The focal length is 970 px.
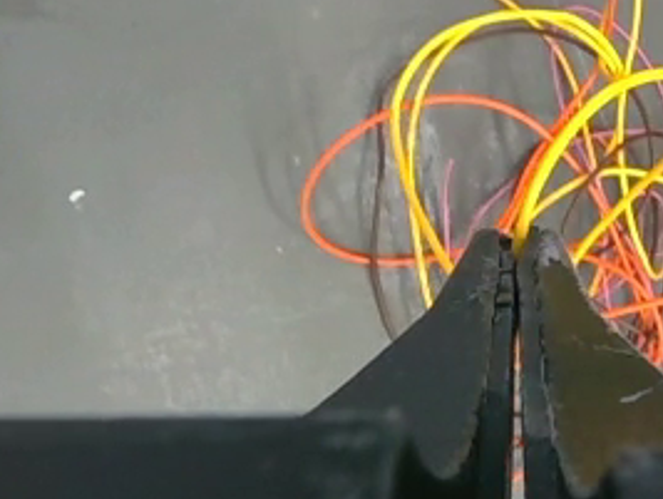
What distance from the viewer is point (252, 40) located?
0.297 m

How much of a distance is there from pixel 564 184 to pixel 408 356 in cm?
24.7

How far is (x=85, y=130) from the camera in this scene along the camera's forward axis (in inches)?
11.41

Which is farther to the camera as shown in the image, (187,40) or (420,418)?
(187,40)

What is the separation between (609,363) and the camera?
3.59 inches

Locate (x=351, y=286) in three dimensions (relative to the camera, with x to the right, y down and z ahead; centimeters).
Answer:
(0.7, 1.1, 31.7)

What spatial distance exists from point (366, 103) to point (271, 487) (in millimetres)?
280

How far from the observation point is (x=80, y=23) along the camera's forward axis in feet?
0.934

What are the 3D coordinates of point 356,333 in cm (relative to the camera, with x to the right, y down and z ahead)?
(0.9, 2.7, 32.0)

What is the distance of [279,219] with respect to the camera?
30.8 centimetres

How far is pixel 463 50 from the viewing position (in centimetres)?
31.5

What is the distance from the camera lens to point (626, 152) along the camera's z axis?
0.336 metres

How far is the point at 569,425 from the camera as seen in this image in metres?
0.076

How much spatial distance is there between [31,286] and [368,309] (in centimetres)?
9.9

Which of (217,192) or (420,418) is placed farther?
(217,192)

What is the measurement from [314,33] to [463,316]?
0.687ft

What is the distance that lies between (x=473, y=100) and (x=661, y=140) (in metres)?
0.077

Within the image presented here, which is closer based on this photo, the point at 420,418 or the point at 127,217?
the point at 420,418

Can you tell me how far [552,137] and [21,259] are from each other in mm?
168

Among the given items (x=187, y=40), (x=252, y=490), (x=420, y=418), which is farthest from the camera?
(x=187, y=40)

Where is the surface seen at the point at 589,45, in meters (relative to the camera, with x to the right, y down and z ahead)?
(0.089, -0.071, 0.325)

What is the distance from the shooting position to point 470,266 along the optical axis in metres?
0.125

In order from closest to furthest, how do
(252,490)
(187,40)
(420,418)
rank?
(252,490) → (420,418) → (187,40)
